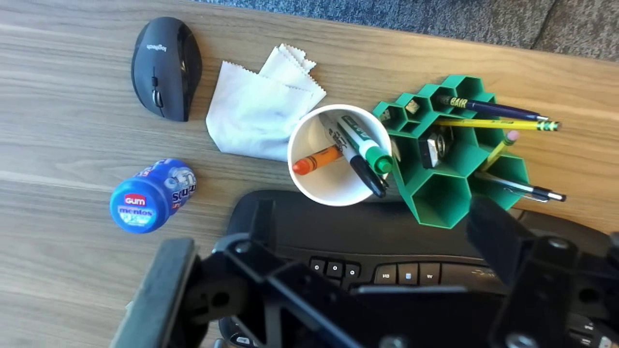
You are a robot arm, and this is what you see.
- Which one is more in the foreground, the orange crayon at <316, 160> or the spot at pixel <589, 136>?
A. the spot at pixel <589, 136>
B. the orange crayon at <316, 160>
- B
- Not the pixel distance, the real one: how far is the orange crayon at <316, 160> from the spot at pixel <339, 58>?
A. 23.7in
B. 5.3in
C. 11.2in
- B
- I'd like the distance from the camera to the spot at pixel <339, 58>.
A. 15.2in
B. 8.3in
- A
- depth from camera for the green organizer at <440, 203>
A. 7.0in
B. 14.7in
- B
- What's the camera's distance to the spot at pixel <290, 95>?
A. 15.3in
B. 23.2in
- A
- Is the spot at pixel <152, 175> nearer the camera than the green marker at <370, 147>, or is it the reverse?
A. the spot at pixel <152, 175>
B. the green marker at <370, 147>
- B
